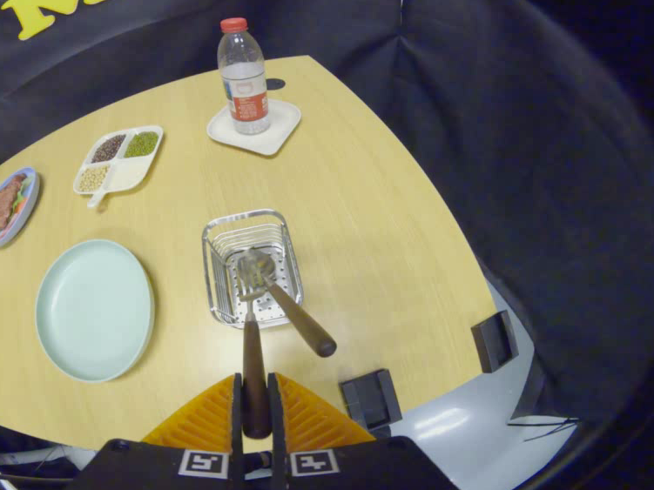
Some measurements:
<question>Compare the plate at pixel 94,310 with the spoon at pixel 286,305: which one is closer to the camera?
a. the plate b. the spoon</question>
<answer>b.</answer>
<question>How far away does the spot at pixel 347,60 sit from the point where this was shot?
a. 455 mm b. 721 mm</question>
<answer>b.</answer>
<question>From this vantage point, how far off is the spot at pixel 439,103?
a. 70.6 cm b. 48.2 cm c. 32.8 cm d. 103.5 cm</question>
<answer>a.</answer>
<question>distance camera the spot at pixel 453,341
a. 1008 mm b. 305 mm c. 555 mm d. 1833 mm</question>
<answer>b.</answer>
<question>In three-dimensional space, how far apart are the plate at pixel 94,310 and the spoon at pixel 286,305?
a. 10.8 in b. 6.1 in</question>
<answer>a.</answer>
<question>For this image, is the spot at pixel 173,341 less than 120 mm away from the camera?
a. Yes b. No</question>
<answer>b.</answer>
